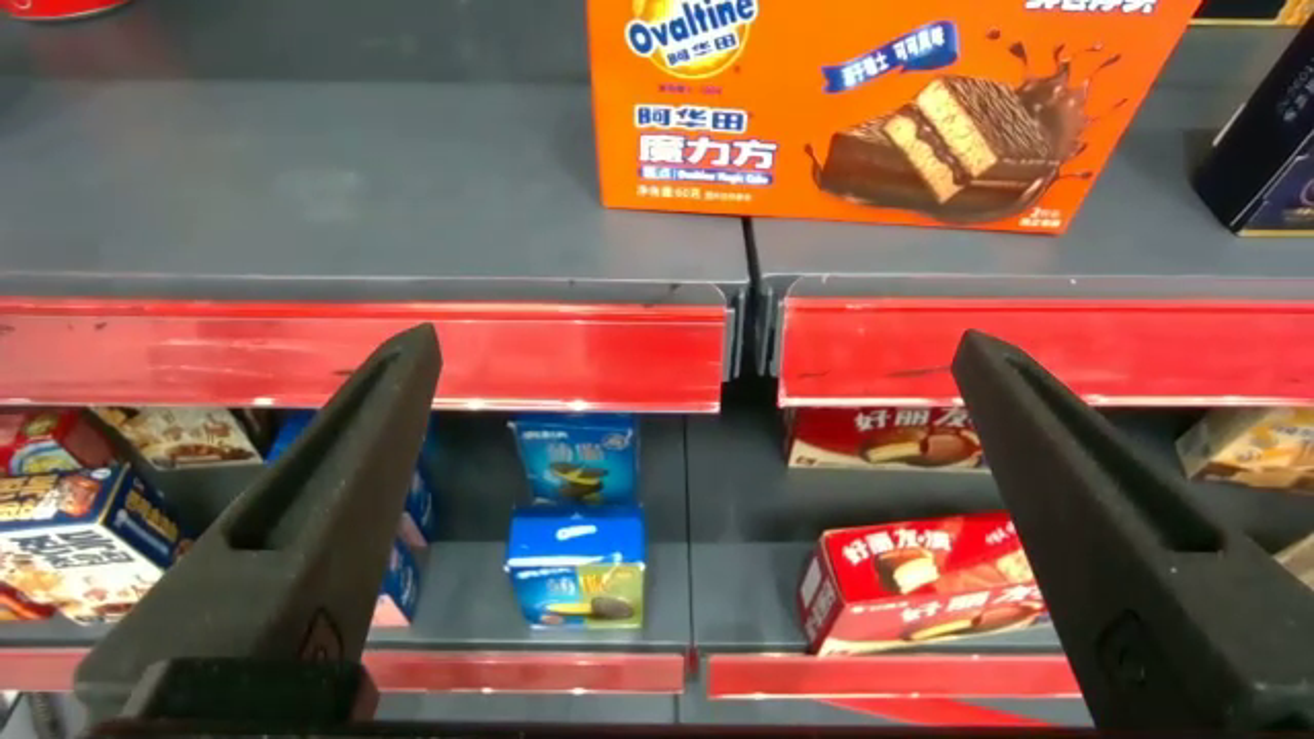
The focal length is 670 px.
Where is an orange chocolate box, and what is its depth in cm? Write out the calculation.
Position in the image: (883, 103)
Opposite edges: (594, 117), (1134, 117)
Apparent span = 1134 − 594 = 540 px
Physical span ≈ 18.2 cm
Depth = focal length × physical span / apparent span = 670 × 18.2 / 540 = 22.6 cm
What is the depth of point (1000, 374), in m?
0.11
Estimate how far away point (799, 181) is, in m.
0.25
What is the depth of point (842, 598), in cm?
47.8
